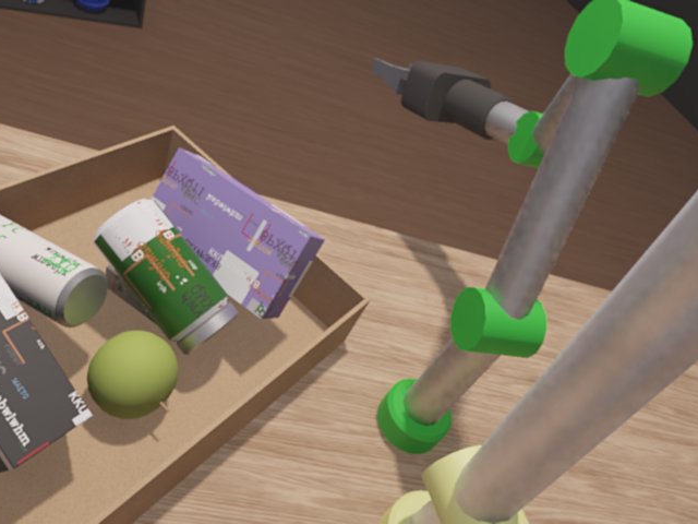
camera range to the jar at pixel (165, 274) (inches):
20.8
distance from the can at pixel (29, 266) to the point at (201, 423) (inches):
7.8
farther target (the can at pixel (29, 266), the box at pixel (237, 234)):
box
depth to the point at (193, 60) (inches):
82.9
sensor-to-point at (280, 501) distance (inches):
21.2
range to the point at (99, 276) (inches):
19.6
